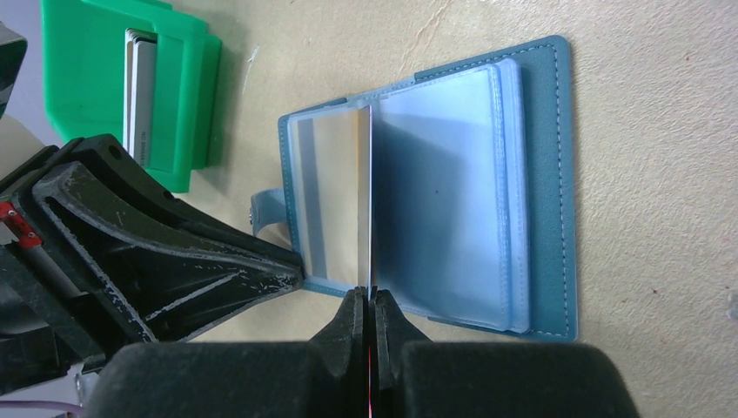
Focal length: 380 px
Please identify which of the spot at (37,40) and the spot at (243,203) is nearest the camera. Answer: the spot at (243,203)
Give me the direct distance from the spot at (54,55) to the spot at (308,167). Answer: roughly 29.2 cm
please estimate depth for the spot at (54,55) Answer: roughly 32.0 cm
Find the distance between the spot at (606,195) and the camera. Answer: roughly 11.9 cm
